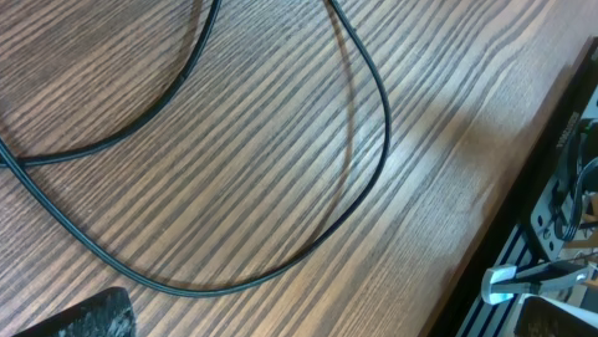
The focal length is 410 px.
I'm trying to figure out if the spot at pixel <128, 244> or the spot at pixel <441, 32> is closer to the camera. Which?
spot at pixel <128, 244>
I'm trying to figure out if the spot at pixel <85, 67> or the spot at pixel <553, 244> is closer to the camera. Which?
spot at pixel <85, 67>
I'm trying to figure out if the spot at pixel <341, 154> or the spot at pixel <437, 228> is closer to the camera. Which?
spot at pixel <341, 154>
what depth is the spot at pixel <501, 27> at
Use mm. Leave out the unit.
303
